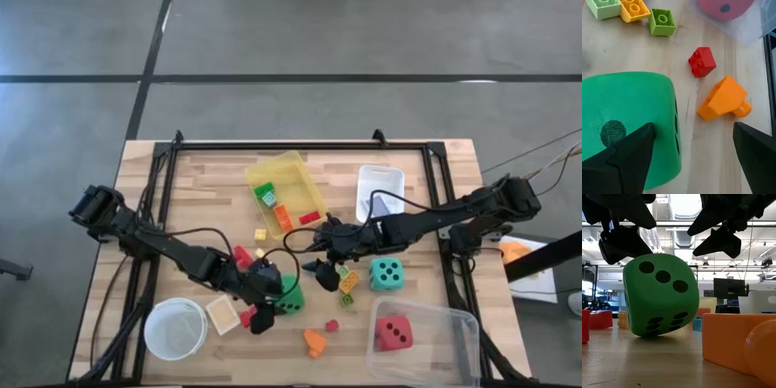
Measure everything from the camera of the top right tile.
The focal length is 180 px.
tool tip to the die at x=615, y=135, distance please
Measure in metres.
~0.050 metres
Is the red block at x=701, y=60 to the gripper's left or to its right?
right
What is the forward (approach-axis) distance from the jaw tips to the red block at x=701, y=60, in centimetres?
~14.4 centimetres
